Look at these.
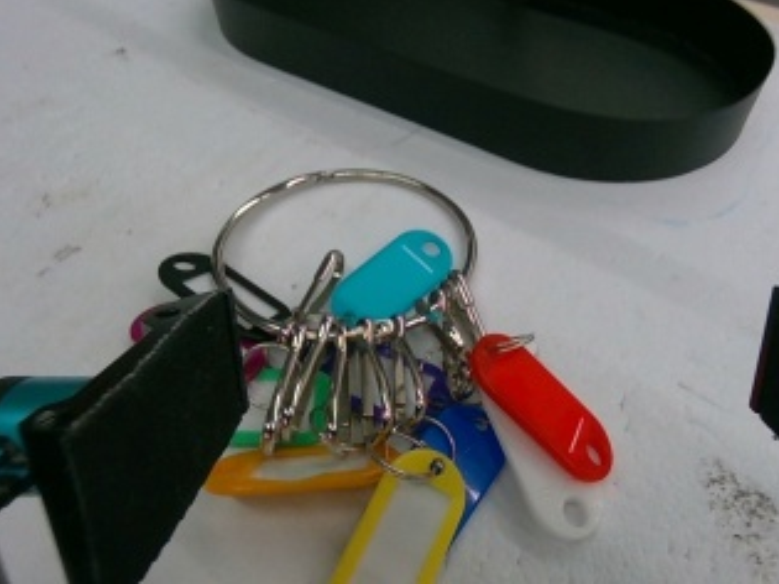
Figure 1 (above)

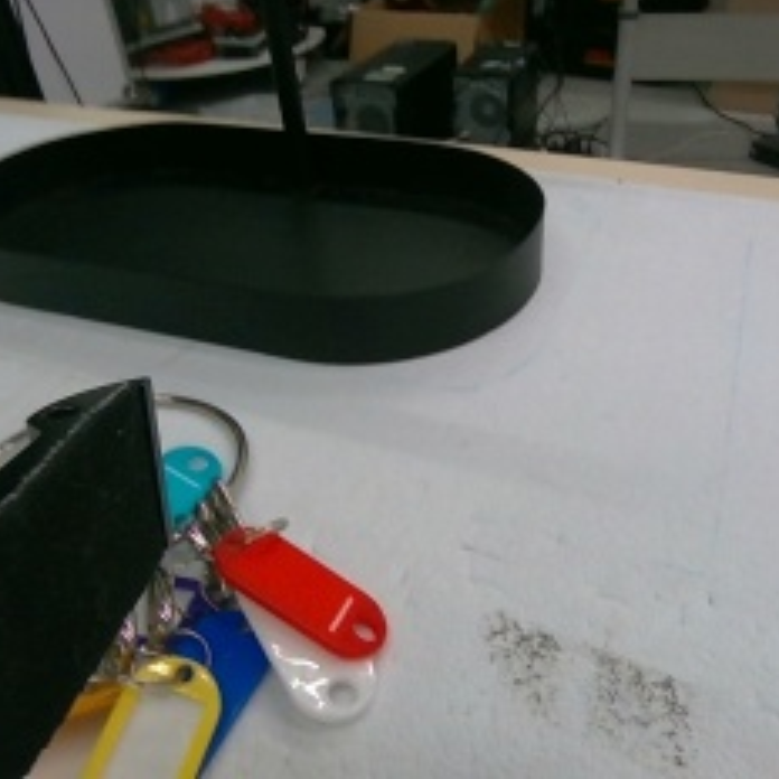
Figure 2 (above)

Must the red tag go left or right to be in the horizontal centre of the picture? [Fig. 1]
Left.

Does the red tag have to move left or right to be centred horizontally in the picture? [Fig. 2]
Right.

